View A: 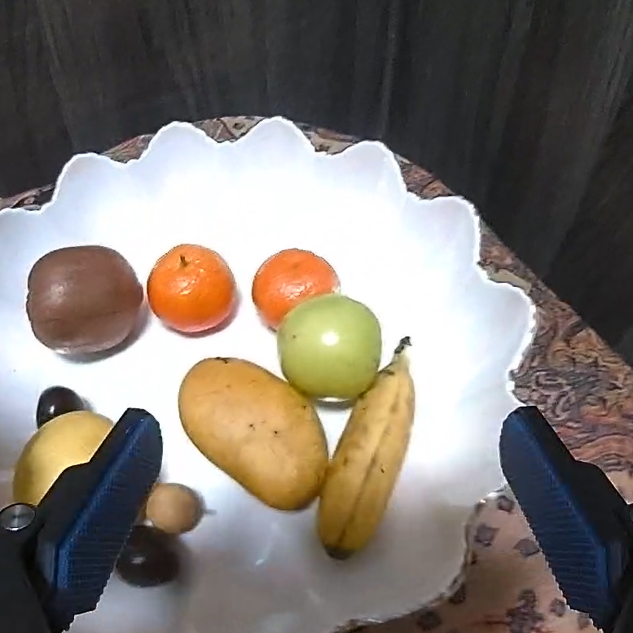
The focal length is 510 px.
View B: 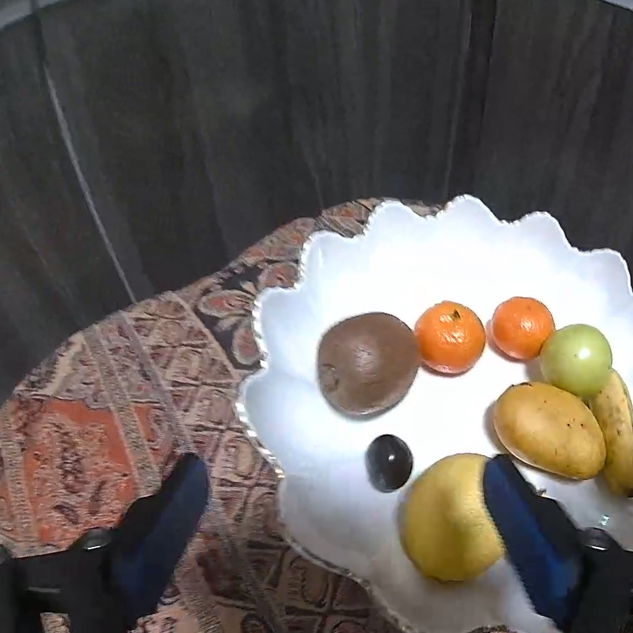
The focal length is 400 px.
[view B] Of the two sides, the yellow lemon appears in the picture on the right.
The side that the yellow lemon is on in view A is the left.
